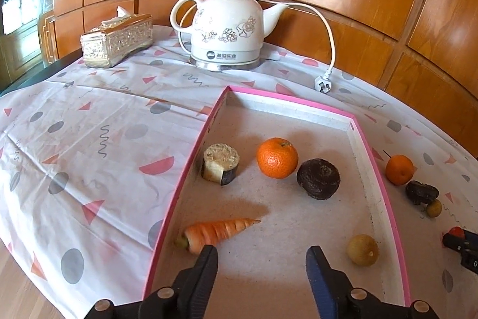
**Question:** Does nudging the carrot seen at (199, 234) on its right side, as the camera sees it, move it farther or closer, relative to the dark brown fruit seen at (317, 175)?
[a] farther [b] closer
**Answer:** a

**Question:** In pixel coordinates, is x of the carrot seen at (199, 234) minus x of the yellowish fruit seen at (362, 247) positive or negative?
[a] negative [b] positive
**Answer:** a

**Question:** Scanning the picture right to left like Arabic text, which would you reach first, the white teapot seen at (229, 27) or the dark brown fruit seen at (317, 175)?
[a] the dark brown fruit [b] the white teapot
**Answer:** a

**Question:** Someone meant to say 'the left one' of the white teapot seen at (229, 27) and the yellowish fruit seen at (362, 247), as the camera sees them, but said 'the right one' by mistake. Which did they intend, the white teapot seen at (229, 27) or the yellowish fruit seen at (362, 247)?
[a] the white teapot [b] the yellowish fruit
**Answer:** a

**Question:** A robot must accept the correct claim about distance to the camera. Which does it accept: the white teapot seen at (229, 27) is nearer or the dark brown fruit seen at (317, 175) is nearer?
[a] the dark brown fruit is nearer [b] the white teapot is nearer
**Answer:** a

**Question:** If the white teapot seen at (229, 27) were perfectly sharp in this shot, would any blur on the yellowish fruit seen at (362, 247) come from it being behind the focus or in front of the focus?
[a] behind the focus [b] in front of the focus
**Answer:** b

